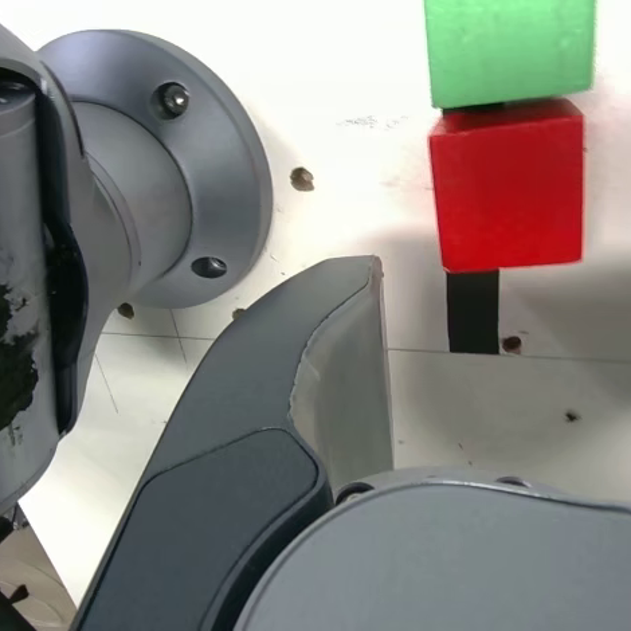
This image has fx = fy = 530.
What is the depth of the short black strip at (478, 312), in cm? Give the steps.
Physical size ≈ 1.9 cm
Edges: (447, 312), (497, 312)
Size in pixels = 497 − 447 = 50 px
Depth = focal length × physical size ÷ size in pixels = 530 × 1.9 ÷ 50 = 20.1 cm
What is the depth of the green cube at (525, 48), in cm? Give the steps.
Physical size ≈ 3.9 cm
Edges: (427, 48), (595, 48)
Size in pixels = 595 − 427 = 168 px
Depth = focal length × physical size ÷ size in pixels = 530 × 3.9 ÷ 168 = 12.3 cm
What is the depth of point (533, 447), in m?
0.232
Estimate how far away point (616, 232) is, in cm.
18.0
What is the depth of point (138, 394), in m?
0.268
